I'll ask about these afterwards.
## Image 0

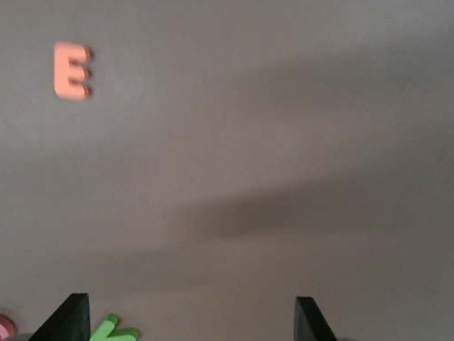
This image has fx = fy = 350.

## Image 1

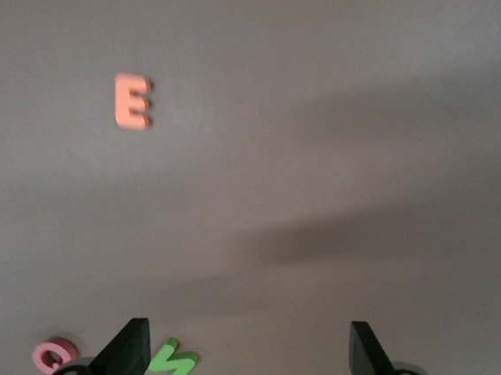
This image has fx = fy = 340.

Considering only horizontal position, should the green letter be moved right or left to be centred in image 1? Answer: right
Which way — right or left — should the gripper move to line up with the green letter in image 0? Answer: left
